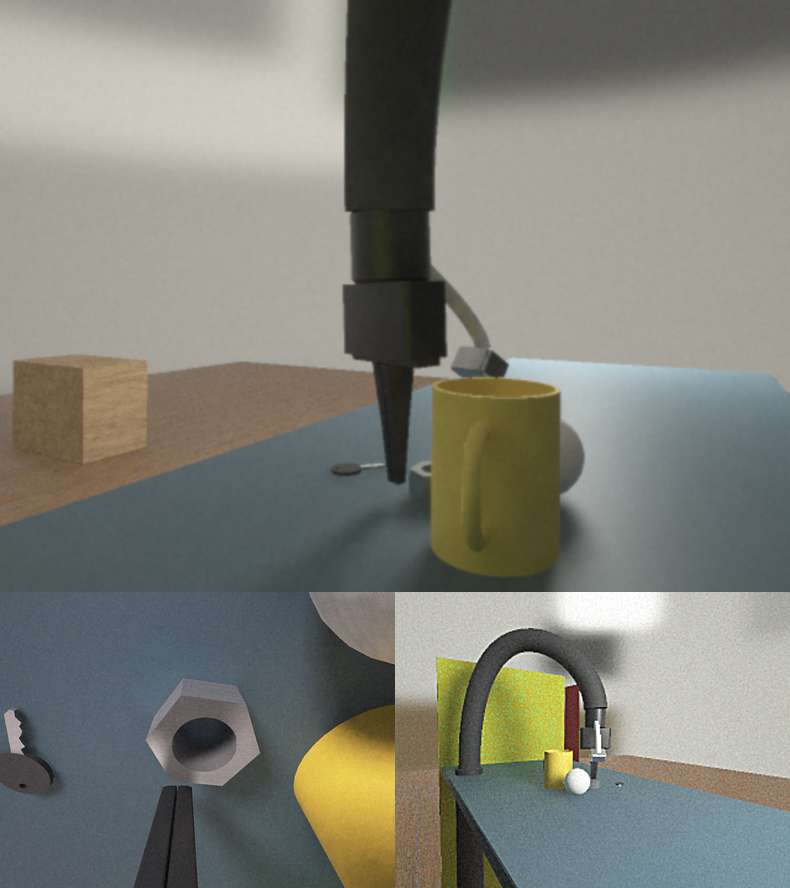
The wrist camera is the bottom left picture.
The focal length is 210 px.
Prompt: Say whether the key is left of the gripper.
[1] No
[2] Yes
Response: 2

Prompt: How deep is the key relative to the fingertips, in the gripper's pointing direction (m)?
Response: 0.008 metres

